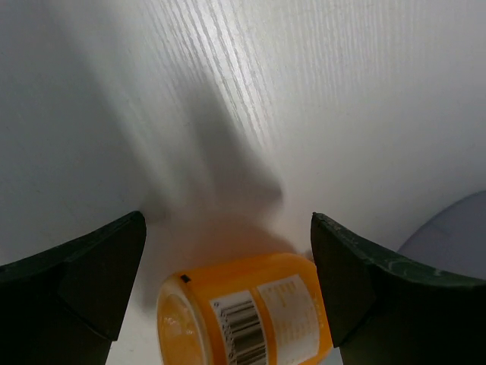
Give the straight-line distance between the glossy orange bottle at (250, 312) and the tool tip. -> Approx. 4.5 centimetres
